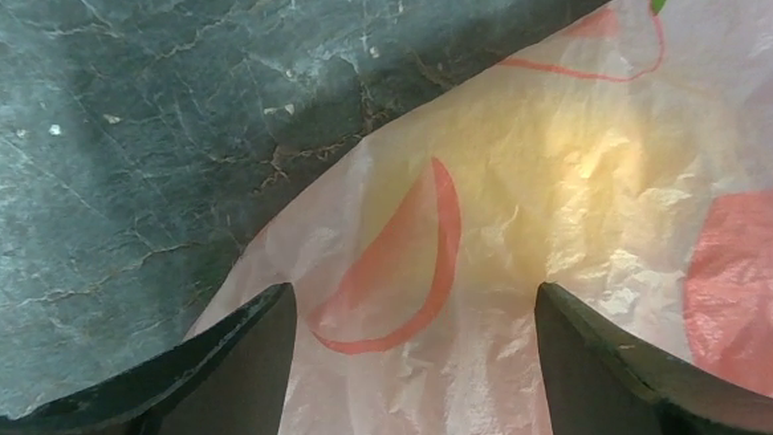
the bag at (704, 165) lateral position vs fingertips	8.2 cm to the right
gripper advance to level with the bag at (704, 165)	3.6 cm
